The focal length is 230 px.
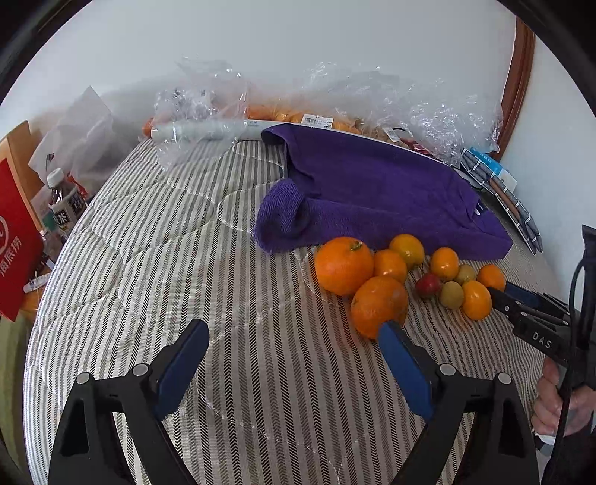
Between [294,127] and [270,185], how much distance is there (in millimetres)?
124

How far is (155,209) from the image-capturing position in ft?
0.65

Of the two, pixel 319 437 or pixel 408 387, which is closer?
pixel 408 387

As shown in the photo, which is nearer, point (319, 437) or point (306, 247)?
point (319, 437)

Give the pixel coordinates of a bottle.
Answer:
(65, 203)

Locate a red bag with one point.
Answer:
[14,238]

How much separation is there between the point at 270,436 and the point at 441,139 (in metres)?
0.54

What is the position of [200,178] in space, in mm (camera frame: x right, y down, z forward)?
(-111, -94, 241)

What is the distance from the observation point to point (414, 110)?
373 mm

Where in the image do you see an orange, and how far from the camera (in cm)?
(378,304), 12.7 cm

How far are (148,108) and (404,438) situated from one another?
65.4 centimetres

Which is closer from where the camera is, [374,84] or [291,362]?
[291,362]

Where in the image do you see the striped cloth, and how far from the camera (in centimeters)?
(186,242), 17.6 centimeters

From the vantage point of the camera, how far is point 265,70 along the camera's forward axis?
1.136ft

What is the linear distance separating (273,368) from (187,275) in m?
0.09

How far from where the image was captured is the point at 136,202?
0.20m

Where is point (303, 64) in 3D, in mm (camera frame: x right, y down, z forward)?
(19, -391, 339)

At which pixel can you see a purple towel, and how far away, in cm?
[372, 194], 26.0 cm

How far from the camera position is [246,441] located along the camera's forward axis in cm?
9.2

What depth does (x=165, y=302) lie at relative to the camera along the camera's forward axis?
0.14m

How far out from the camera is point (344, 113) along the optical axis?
0.39 metres

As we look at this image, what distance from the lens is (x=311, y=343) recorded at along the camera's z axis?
140 millimetres
